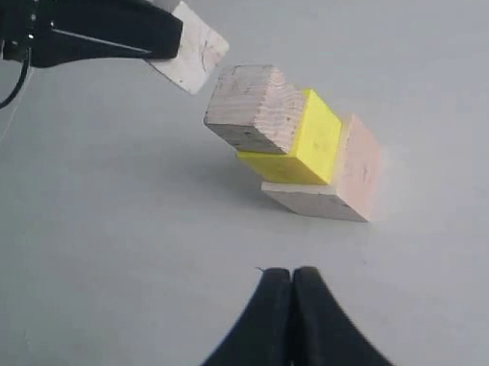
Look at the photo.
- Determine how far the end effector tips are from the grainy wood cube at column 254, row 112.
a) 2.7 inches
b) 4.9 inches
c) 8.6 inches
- c)
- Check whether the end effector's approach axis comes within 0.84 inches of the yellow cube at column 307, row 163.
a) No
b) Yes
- a)
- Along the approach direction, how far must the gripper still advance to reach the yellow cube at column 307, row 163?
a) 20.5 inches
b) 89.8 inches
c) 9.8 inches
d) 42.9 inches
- c)
